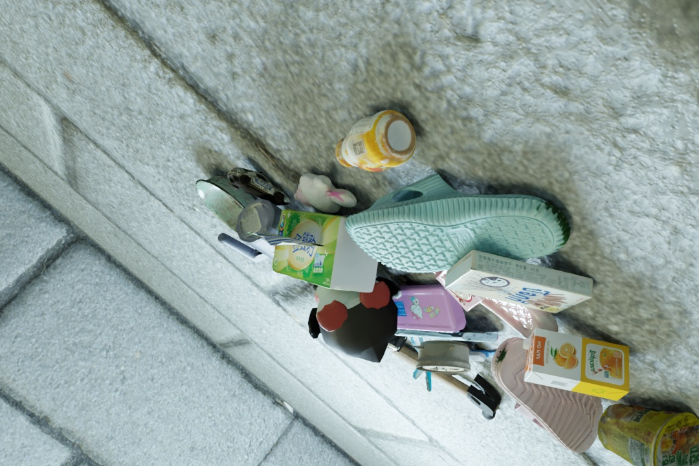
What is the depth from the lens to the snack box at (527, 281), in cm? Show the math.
Edge pixels: (451, 266), (591, 297)
Actual size across the view ~ 16.6 cm
Size in the image = sqrt((591 - 451)**2 + (297 - 266)**2) = 143 px
Focal length ~ 590 px
Depth = focal length * actual size / size in the image = 590 * 16.6 / 143 = 68.5 cm
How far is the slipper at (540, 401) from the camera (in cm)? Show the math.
Edge pixels: (494, 354), (597, 434)
Actual size across the view ~ 18.8 cm
Size in the image = sqrt((597 - 494)**2 + (434 - 354)**2) = 130 px
Depth = focal length * actual size / size in the image = 590 * 18.8 / 130 = 85.3 cm
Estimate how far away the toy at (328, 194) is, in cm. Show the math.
Edge pixels: (298, 184), (355, 205)
Actual size across the view ~ 9.0 cm
Size in the image = sqrt((355 - 298)**2 + (205 - 184)**2) = 61 px
Depth = focal length * actual size / size in the image = 590 * 9.0 / 61 = 87.0 cm
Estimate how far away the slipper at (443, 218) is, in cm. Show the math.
Edge pixels: (350, 236), (558, 209)
Actual size across the view ~ 24.8 cm
Size in the image = sqrt((558 - 350)**2 + (236 - 209)**2) = 210 px
Depth = focal length * actual size / size in the image = 590 * 24.8 / 210 = 69.7 cm
